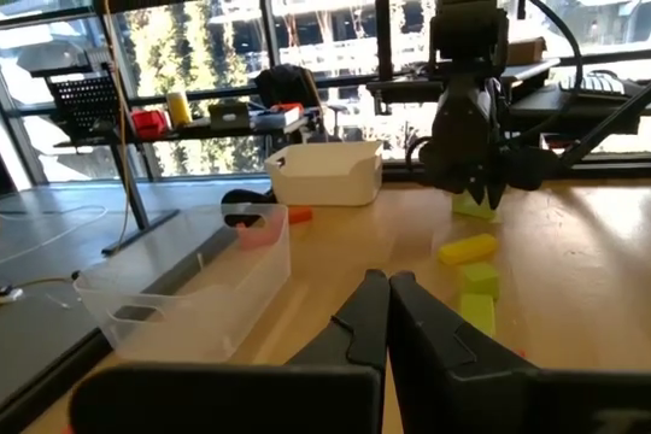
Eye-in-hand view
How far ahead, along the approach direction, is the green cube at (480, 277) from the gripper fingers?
25.1cm from the fingertips.
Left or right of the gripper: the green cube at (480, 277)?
Going by the photo, right.
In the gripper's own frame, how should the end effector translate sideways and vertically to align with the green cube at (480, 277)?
Shift 11.9cm right and 13.1cm down.
